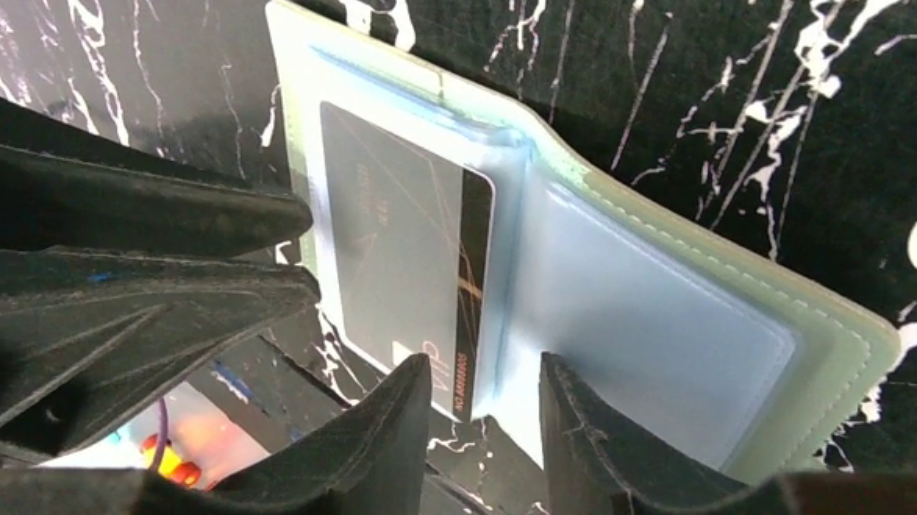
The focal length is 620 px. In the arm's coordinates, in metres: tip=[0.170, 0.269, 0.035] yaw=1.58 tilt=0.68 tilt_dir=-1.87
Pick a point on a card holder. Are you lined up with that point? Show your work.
Card holder: at (727, 353)
Going straight down, the gripper lands at: (512, 344)
Offset right in the picture ≈ 0.050 m
Offset up in the picture ≈ 0.031 m
Picture right, in the arm's axes = (cos(yaw), sin(yaw)) = (cos(1.58), sin(1.58)) = (-0.009, 1.000)
Picture up, in the arm's axes = (-sin(yaw), cos(yaw)) = (-1.000, -0.009)
Move = offset right * picture right + offset up * picture up = 0.050 * (-0.009, 1.000) + 0.031 * (-1.000, -0.009) = (-0.031, 0.050) m
New position = tip + move = (0.170, 0.269) + (-0.031, 0.050) = (0.139, 0.319) m
Distance to move = sqrt((-0.031)^2 + 0.050^2) = 0.059 m
Lined up (within 0.02 m)? 0.059 >= 0.02, so no
